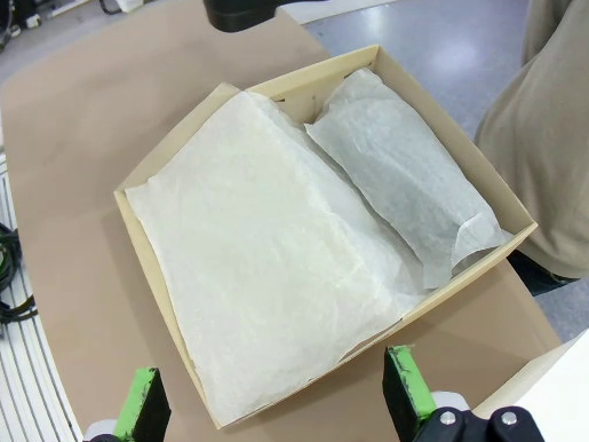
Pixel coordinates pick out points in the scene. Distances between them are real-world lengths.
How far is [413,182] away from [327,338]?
7.29 inches

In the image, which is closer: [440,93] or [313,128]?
[313,128]

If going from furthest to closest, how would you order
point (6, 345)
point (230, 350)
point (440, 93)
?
point (440, 93)
point (6, 345)
point (230, 350)

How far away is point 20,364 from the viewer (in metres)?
0.523

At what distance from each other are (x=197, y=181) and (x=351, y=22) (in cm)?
183.0

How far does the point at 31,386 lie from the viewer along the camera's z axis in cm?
50.7

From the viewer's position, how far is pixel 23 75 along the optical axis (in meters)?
0.798

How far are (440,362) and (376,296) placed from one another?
0.160 meters

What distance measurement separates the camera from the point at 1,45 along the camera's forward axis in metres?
2.029

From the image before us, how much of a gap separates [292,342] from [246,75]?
0.471 meters

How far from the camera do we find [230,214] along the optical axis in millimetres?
419

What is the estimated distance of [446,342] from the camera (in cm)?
44.5

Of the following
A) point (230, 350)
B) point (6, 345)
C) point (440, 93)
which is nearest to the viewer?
point (230, 350)

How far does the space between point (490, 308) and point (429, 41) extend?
174.1 centimetres

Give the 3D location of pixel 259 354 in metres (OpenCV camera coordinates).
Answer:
(-0.033, 0.126, 0.380)

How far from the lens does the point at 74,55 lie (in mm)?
788

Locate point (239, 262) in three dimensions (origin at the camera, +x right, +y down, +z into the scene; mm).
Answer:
(-54, 41, 407)

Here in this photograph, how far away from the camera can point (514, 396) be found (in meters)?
0.337

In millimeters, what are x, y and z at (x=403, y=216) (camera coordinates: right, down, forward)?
(115, -5, 430)

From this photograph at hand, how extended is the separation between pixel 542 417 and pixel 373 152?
12.41 inches

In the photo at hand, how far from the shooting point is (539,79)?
1.420 ft

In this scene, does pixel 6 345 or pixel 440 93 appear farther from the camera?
pixel 440 93

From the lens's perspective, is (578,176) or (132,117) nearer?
(578,176)
